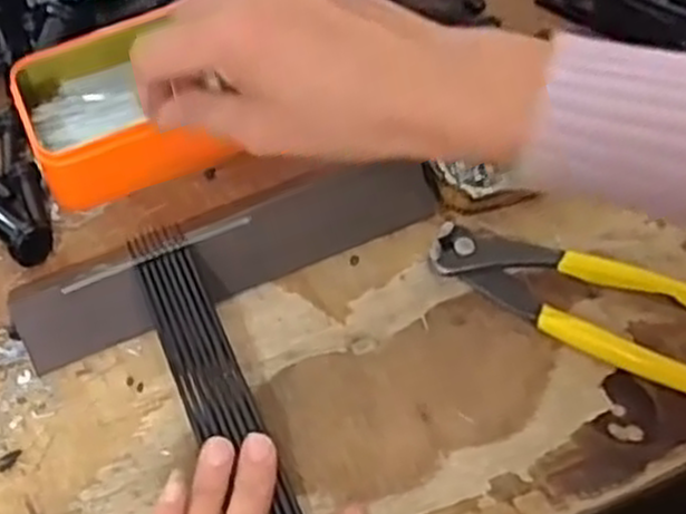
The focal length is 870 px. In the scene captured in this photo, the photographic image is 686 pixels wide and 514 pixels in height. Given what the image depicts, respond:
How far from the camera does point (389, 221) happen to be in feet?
1.532

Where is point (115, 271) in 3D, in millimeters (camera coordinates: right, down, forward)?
(-111, 7, 414)

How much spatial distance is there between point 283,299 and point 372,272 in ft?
0.153

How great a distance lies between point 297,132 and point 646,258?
20.7 centimetres

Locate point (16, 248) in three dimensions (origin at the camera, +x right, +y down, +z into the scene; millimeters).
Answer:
(-169, -5, 430)

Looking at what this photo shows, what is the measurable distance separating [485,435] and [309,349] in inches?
3.55

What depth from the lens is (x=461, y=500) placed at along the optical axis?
1.298 feet

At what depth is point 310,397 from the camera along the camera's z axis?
417 millimetres

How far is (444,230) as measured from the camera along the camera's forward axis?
1.488 feet

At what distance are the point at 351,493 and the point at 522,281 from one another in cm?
13.8

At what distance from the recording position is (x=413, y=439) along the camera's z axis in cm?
40.9

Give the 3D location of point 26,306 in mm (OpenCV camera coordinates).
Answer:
(-153, 24, 403)

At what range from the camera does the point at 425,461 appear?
0.404 m

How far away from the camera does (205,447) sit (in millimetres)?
376

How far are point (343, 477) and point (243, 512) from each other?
0.057 metres

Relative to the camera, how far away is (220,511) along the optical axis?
14.15 inches

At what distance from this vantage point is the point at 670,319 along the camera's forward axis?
448mm
